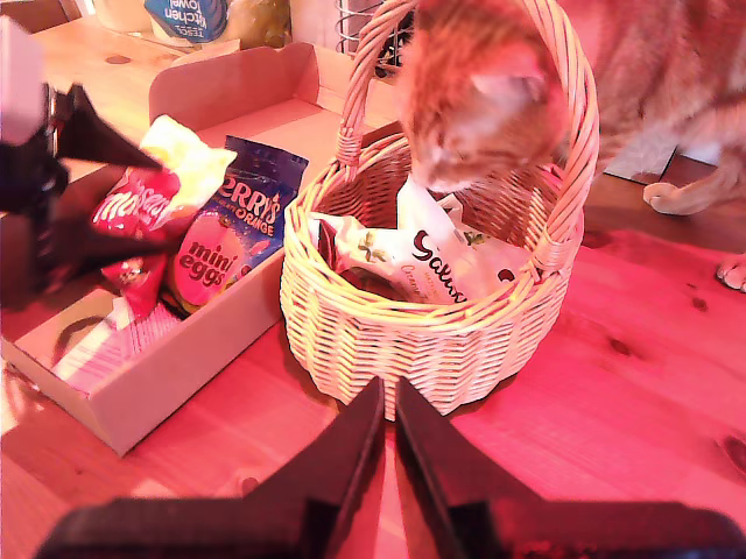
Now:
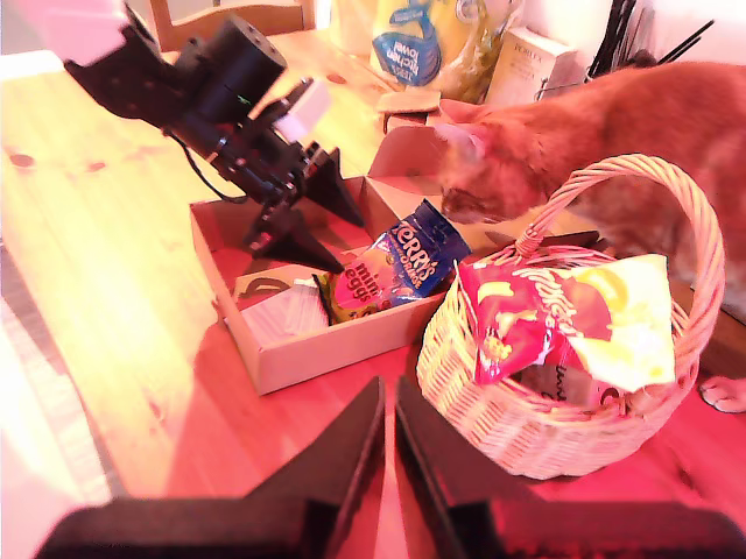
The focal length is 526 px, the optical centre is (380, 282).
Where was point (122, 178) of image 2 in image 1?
out of view
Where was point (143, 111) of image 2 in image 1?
out of view
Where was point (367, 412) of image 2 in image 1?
on the gripper
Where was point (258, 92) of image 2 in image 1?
out of view
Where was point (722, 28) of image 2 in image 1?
out of view
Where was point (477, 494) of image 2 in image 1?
on the gripper
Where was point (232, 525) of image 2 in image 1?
on the gripper
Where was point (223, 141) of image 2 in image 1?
out of view
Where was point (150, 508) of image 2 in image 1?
on the gripper
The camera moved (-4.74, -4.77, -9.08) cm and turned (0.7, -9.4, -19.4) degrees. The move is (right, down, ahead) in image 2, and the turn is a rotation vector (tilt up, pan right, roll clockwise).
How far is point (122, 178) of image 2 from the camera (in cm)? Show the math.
In image 1: out of view, so can't triangulate
Depth by eye ≈ 62.3 cm
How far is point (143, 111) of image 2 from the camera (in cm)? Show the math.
In image 1: out of view, so can't triangulate
Depth by eye ≈ 41.2 cm
